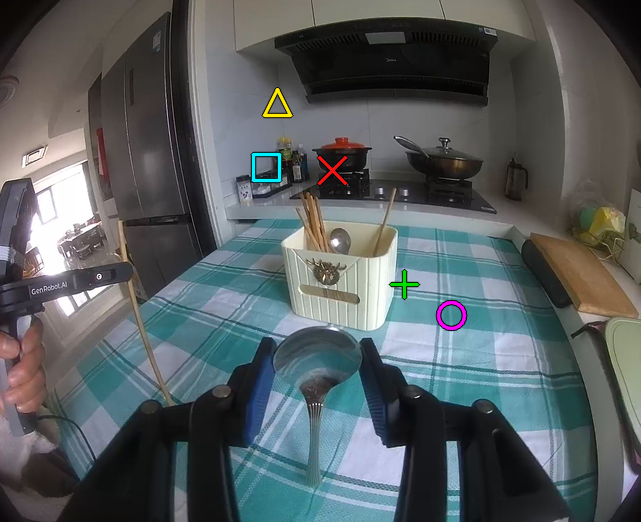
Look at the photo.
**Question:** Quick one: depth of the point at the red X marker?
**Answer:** 0.991 meters

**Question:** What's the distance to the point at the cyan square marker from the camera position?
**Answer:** 1.184 meters

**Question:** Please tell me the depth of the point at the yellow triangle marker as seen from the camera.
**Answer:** 1.173 meters

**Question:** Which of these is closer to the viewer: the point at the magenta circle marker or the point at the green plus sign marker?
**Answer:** The point at the magenta circle marker

